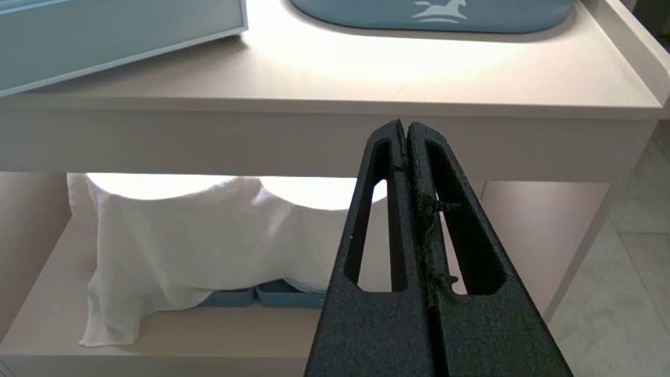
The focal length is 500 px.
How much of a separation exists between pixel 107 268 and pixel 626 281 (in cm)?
128.8

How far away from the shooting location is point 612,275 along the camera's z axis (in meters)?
1.363

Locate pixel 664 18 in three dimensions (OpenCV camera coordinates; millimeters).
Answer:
(1514, -780, 2190)

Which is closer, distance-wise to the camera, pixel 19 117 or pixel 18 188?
pixel 19 117

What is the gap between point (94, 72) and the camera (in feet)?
1.453

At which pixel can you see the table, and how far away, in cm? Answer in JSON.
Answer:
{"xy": [331, 78], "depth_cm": 45.9}

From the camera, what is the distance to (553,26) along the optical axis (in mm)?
531

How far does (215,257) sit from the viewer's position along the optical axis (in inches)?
29.87

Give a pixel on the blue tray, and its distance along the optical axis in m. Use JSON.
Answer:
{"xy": [433, 8], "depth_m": 0.507}

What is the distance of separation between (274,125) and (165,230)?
35.0 centimetres

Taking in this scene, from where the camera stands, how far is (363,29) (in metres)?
0.529

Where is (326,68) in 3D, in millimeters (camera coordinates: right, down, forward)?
(-8, -112, 470)

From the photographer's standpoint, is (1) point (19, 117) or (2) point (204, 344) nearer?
(1) point (19, 117)

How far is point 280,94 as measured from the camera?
440mm

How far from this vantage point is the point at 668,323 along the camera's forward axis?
127.8cm

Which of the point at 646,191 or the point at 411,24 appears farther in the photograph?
the point at 646,191

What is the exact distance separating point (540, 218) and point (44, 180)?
807 millimetres

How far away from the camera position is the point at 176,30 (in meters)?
0.461

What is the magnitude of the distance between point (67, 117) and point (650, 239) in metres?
1.544
